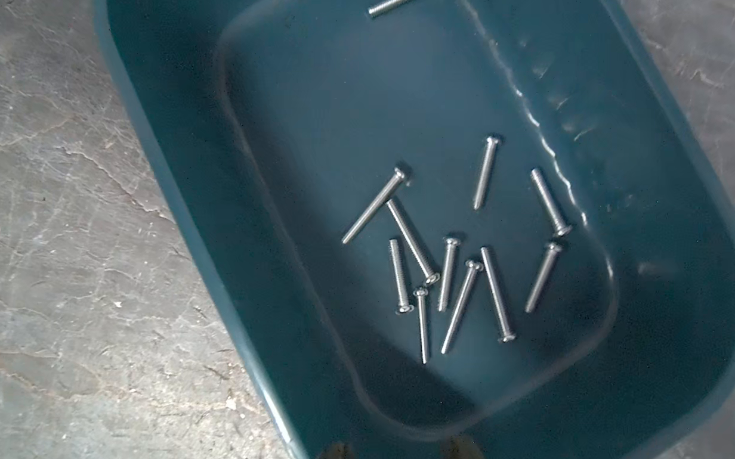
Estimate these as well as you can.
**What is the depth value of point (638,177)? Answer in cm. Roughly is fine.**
I'd estimate 16 cm.

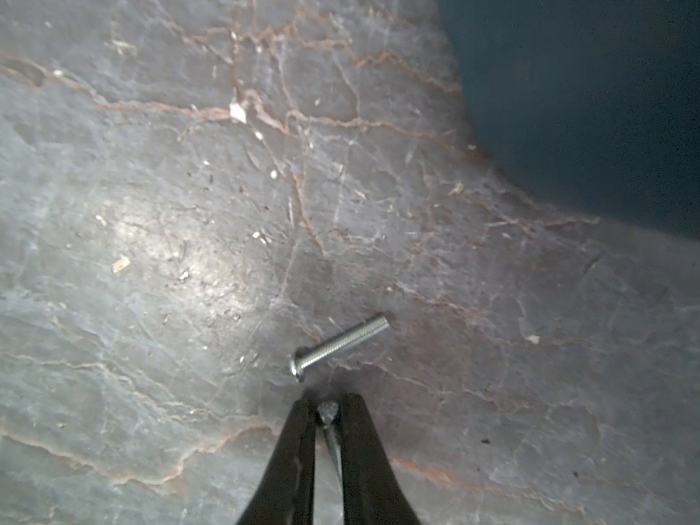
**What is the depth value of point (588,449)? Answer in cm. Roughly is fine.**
I'd estimate 12 cm.

